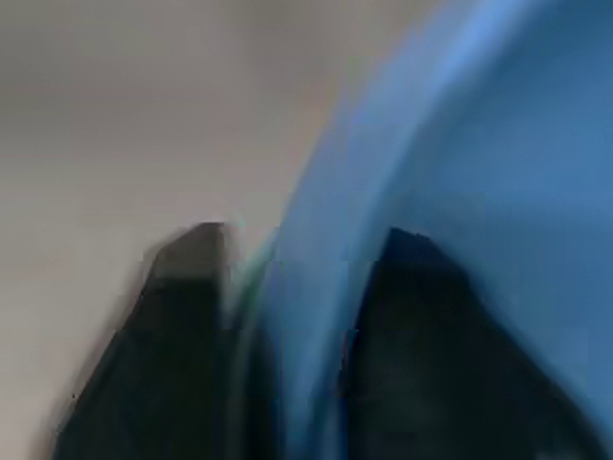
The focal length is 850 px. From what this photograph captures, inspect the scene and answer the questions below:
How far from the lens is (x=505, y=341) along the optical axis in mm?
69

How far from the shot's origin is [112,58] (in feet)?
0.67

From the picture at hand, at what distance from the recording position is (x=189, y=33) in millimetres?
212

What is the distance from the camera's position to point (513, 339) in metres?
0.07

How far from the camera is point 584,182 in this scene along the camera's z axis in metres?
0.11

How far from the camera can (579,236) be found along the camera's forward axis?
118 millimetres

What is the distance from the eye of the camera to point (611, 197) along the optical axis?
0.12m

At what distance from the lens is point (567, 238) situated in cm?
11.7

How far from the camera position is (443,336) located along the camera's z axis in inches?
2.68
